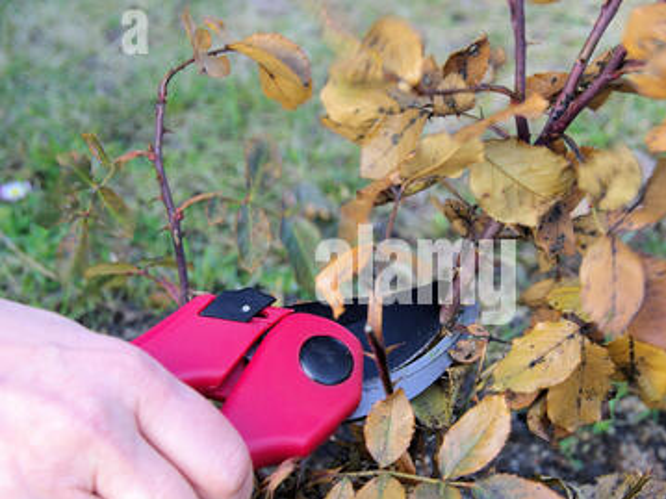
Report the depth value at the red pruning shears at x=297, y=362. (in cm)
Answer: ~41.6cm.
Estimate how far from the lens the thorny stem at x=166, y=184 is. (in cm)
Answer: ~47.6cm.
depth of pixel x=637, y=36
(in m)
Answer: ~0.327m.
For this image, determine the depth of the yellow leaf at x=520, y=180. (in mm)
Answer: ~374mm.
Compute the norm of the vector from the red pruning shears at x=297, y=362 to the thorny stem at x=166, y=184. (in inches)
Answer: ~4.3in.
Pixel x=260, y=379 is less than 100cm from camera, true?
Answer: Yep.
